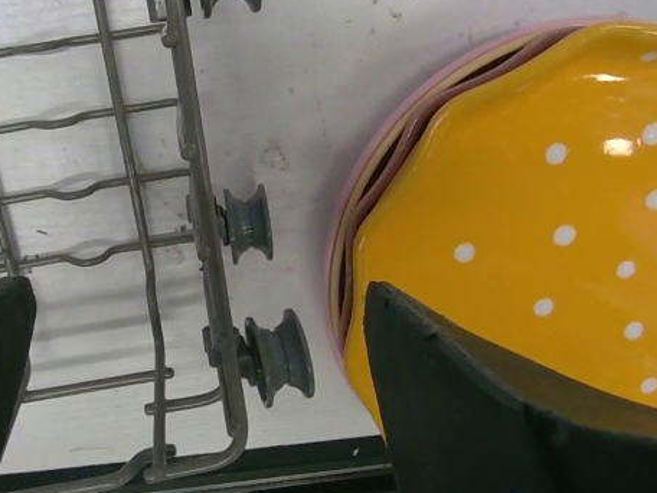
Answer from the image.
Point 624,130 has a depth from the camera of 23.9 cm.
The distance between the lens and point 127,218 is 25.5 cm.
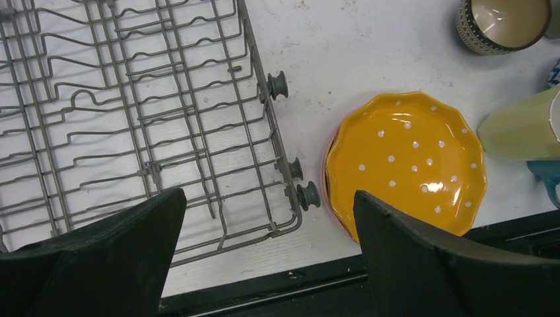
Point 186,84 has a depth from the camera of 37.3 cm.
The distance between the lens and point 502,117 is 36.0 cm.
